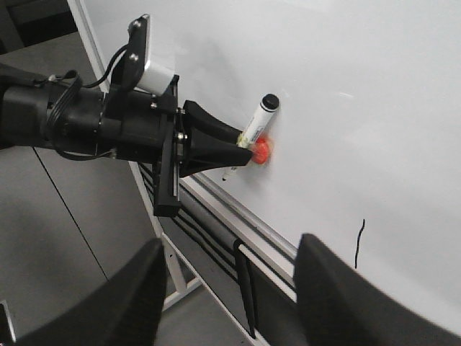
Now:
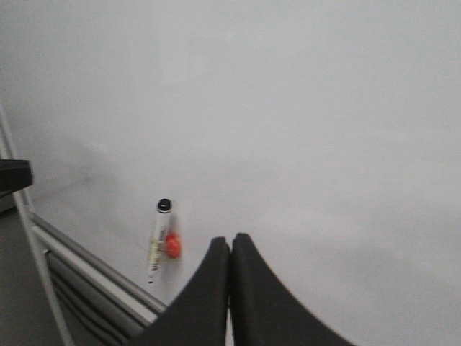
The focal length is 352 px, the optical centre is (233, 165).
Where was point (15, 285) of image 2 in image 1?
[106, 175]
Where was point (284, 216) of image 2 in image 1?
[431, 127]
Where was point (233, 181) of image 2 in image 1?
[357, 75]
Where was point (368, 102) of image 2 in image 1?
out of view
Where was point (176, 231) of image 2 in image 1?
[269, 135]
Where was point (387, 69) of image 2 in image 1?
out of view
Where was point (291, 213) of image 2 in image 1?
[445, 123]
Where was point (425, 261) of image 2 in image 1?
out of view
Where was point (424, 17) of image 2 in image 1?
out of view
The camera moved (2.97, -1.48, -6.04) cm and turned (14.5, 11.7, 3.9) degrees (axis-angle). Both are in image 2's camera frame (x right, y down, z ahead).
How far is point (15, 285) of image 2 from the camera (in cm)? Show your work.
Same point in image 1: (106, 175)
Lens distortion: small
Without the rotation = (106, 175) rotated by (-14.5, -11.7, -3.9) degrees = (13, 286)
Disparity in x = 13 - 15 = -2 px, too small to triangulate
Estimated depth ≈ 93.3 cm
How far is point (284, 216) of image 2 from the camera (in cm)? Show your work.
Same point in image 1: (431, 127)
Lens distortion: small
Without the rotation = (431, 127) rotated by (-14.5, -11.7, -3.9) degrees = (345, 206)
Disparity in x = 345 - 284 = 61 px
Pixels from centre = 345 - 233 = 112 px
Depth = (focal length * move right - pixels from centre * move ahead) / disparity = (352 * 2.97 - 112 * (-6.04)) / 61 = (1045.44 - (-676.48)) / 61 = 1721.92 / 61 = 28.2 cm
